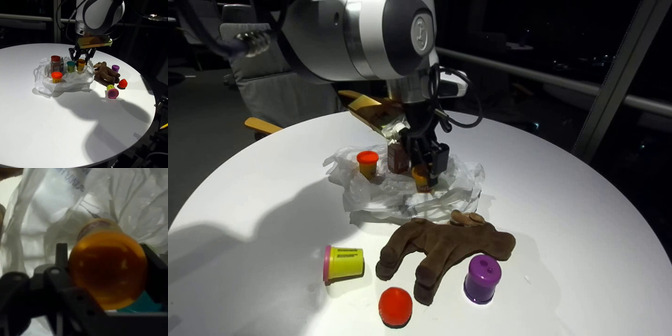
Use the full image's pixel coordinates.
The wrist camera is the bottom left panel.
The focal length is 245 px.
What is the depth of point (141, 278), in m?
0.143
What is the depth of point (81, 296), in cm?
9.7
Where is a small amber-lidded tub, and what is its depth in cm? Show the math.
Position in the image: (108, 270)
Opposite edges: (80, 239), (140, 294)
Size in the image = √((140 − 80)² + (294 − 239)²) = 81 px
Real size ≈ 4.7 cm
Depth = focal length × real size / size in the image = 245 × 4.7 / 81 = 14.2 cm
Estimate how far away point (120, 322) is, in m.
0.091
